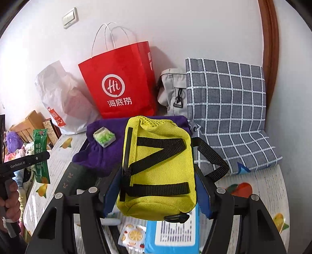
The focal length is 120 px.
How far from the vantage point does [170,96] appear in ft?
1.312

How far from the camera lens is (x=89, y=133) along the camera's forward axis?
407 mm

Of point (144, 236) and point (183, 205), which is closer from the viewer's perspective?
point (183, 205)

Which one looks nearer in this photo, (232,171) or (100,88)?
(232,171)

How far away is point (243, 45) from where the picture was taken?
12.34 inches

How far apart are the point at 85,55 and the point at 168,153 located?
55.3cm

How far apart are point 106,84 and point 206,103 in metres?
0.319

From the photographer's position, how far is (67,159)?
37.8cm

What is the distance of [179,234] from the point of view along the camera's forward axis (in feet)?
0.454

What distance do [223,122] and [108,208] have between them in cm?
33.9

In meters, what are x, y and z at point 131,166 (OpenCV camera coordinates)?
(-0.022, 0.035, 0.106)

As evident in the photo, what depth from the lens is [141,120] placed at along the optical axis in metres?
0.132

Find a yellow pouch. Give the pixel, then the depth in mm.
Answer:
(160, 170), 106 mm

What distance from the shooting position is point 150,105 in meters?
0.420

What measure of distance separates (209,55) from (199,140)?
0.415m

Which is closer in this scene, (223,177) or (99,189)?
(99,189)

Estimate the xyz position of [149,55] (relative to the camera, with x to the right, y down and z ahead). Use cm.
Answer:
(-2.2, -25.0, 38.0)

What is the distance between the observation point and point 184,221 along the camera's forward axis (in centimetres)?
8.5
